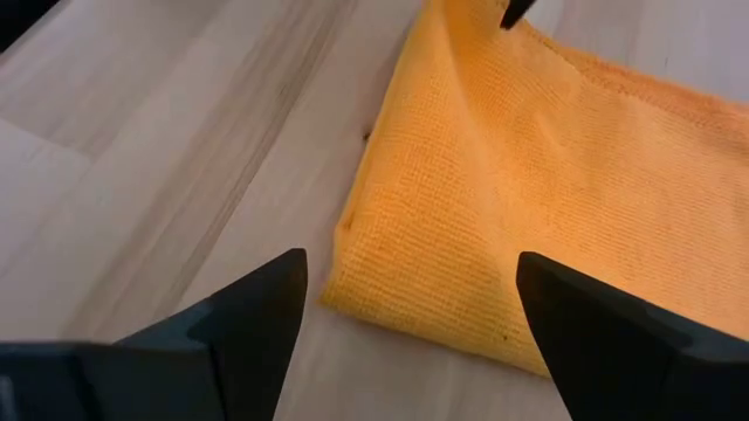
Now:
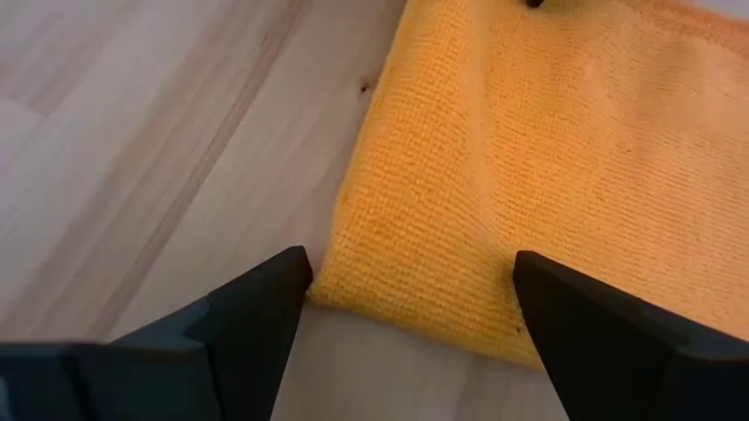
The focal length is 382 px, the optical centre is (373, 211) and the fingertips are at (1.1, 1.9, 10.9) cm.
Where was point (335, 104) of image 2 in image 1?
[341, 149]
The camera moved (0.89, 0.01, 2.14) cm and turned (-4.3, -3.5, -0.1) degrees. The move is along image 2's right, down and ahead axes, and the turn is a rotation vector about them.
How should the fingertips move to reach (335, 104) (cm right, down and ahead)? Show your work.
Same point in image 1: (341, 149)
Lens distortion: small
Corrected for the turn = (341, 149) rotated by (4.3, 3.5, 0.1) degrees = (364, 119)
Parallax in x = 364 − 335 = 29 px
Pixels from centre = 364 − 373 = -9 px
Depth = (focal length × move right − pixels from centre × move ahead) ÷ parallax = (382 × 0.89 − (-9) × 2.14) ÷ 29 = (339.98 − (-19.26)) ÷ 29 = 359.24 ÷ 29 = 12.4 cm
Right of the camera = (x − centre x) × depth ÷ focal length = (335 − 373) × 12.4 ÷ 382 = -1.2 cm
Down from the camera = (y − centre y) × depth ÷ focal length = (104 − 211) × 12.4 ÷ 382 = -3.5 cm
Offset = (right, down, depth) − fingertips = (-1.2, -3.5, 12.4) − (1.1, 1.9, 10.9) = (-2.3, -5.4, 1.5) cm
Would the fingertips close on that exact spot? no
